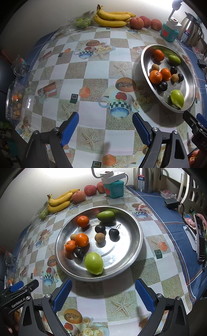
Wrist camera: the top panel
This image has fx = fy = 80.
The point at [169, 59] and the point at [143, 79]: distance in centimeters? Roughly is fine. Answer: 15 centimeters
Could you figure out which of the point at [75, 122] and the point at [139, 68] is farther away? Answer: the point at [139, 68]
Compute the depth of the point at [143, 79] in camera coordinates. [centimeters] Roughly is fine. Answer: 20 centimeters
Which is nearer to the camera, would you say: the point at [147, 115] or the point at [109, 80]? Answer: the point at [147, 115]
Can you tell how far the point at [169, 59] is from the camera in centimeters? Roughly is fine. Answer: 19 centimeters
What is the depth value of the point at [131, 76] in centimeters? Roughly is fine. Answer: 20 centimeters
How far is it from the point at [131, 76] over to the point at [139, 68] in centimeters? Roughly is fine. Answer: 4 centimeters
